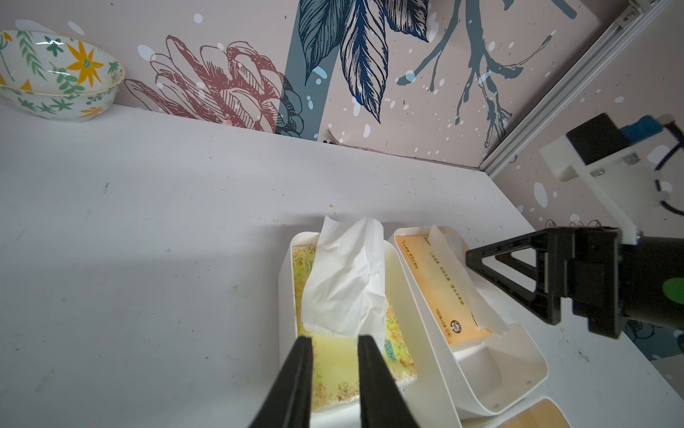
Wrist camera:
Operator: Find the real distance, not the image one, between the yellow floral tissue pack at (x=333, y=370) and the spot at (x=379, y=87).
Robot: Around 47.1 cm, point to point.
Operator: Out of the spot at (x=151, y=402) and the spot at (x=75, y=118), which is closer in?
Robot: Looks like the spot at (x=151, y=402).
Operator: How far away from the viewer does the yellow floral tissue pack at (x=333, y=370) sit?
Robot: Its depth is about 17.9 cm.
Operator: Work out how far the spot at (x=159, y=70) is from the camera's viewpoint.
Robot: The camera is 34.7 cm from the spot at (x=159, y=70).
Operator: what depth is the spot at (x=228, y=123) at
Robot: The spot at (x=228, y=123) sits about 42.7 cm away.
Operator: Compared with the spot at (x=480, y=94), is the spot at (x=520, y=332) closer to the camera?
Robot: yes
